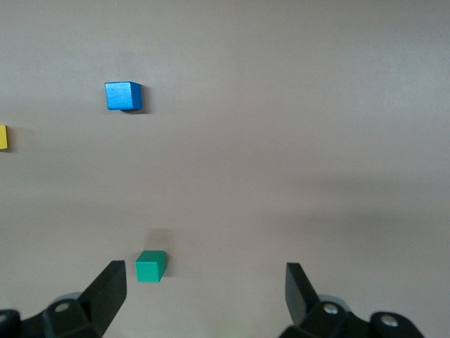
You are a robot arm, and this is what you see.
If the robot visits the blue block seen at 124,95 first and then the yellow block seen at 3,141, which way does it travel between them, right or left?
left
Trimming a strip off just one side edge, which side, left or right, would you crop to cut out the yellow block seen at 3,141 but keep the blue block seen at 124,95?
left
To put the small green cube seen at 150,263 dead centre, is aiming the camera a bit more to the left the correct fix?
yes
